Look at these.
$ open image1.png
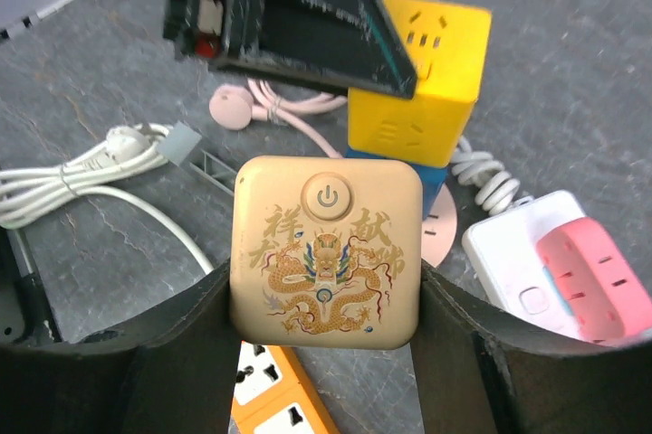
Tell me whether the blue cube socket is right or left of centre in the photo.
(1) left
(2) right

2

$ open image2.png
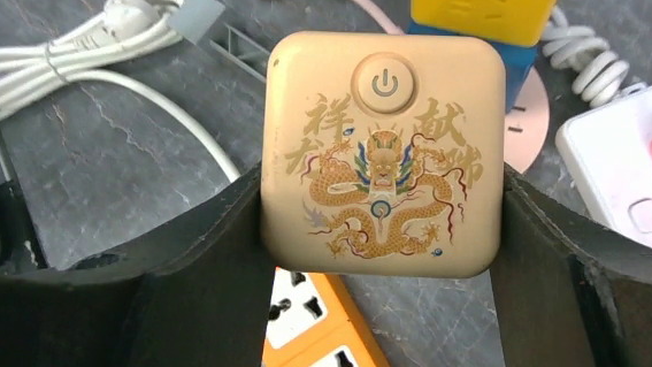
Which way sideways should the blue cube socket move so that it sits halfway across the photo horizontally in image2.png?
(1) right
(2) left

2

